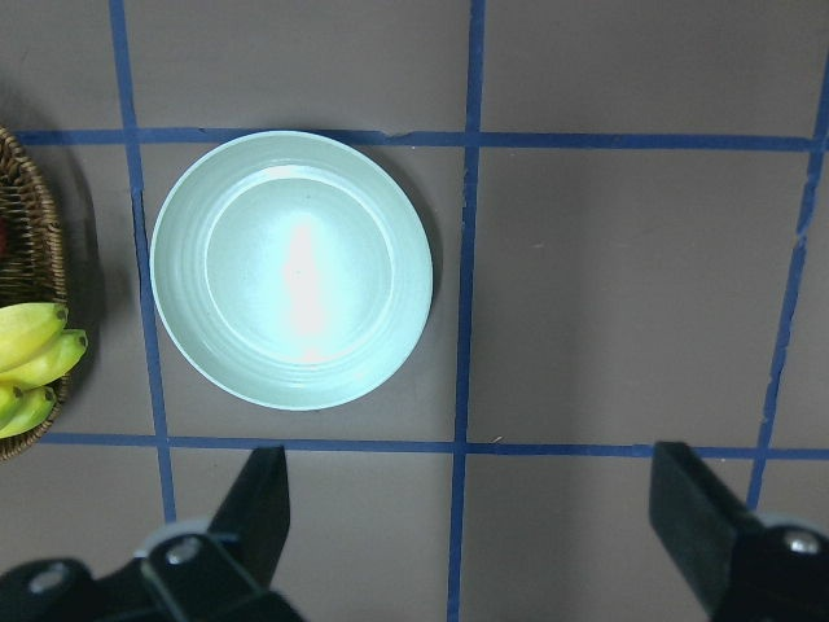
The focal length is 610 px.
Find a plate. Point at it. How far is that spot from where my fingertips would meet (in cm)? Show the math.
Where the fingertips would meet: at (468, 456), depth ≈ 15.9 cm
Plate: at (292, 259), depth ≈ 43.8 cm
Forward = object depth - fingertip depth = 43.8 - 15.9 = 27.9 cm
Right of the fingertips ≈ -10.7 cm
Down from the fingertips ≈ -7.4 cm
Total distance = √(forward² + right² + down²) = √(27.9² + (-10.7)² + (-7.4)²) = 30.8 cm
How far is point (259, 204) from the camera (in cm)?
42.7
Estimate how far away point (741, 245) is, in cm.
43.6
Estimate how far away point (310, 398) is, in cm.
45.3
